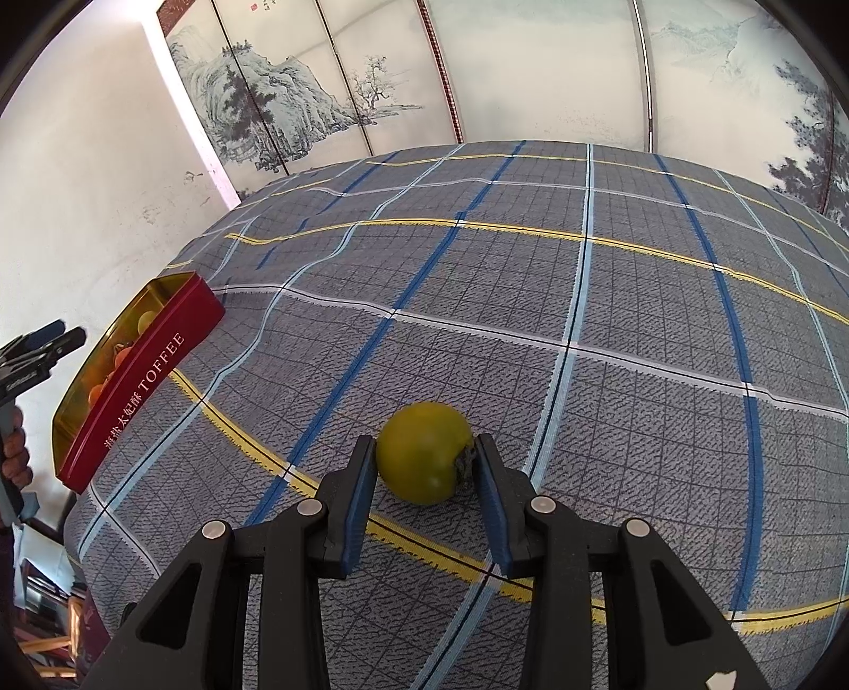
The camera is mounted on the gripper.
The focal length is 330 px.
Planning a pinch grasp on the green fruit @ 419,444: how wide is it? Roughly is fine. Approximately 3 centimetres.
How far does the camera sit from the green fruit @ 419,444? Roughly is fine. The green fruit @ 419,444 sits about 10 centimetres away.
